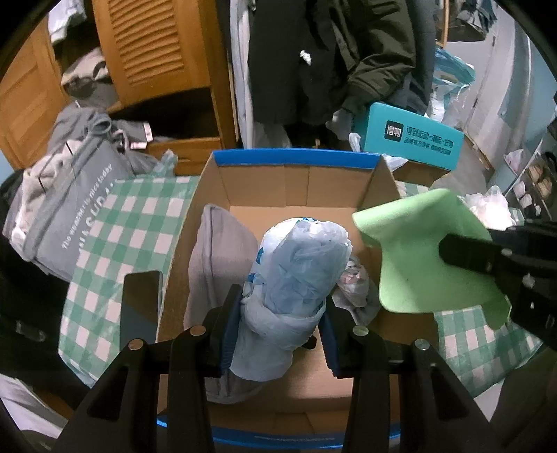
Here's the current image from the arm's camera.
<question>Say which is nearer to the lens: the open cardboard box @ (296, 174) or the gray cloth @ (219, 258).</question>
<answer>The gray cloth is closest.</answer>
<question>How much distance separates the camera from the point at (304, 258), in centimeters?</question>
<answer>8.4cm from the camera.</answer>
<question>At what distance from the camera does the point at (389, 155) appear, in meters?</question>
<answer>About 0.484m.</answer>
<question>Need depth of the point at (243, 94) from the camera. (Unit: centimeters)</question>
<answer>Somewhere near 51.7cm.</answer>
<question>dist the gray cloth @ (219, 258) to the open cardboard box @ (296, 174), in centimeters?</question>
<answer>About 15.3cm, straight-line.</answer>
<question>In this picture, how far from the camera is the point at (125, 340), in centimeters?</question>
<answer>Roughly 22.5cm from the viewpoint.</answer>
